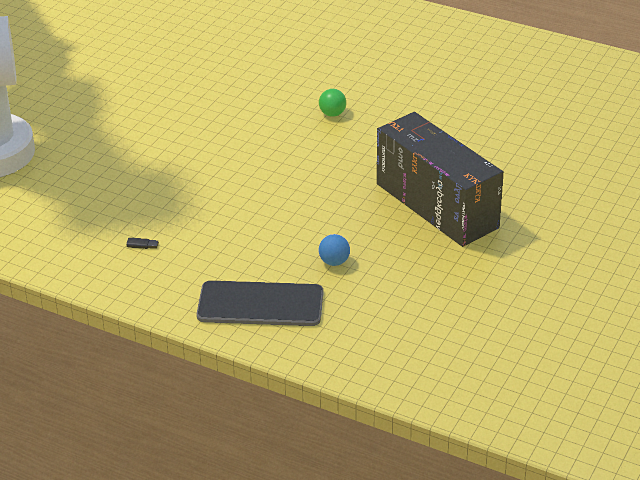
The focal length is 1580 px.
Query: In this picture, how far from the camera is the USB stick located at x=142, y=243? Tell me briefly.
Result: Approximately 2.03 metres.
Query: I'd like the distance from the camera to the phone located at x=260, y=303. Tell me briefly.
Result: Roughly 1.93 metres.
Query: Tell me the distance from the camera to the surface at x=322, y=107. Tell me briefly.
Result: Approximately 2.24 metres.
Query: which one closer to camera, the surface at x=262, y=297 or the surface at x=417, y=59? Tell me briefly.
Result: The surface at x=262, y=297 is in front.
Query: distance the ball located at x=332, y=102 and the surface at x=262, y=297
Tell me briefly.
Result: Around 0.41 metres, point to point.
Query: The ball located at x=332, y=102: less than 1.5 metres from camera? (Y/N)
Result: N
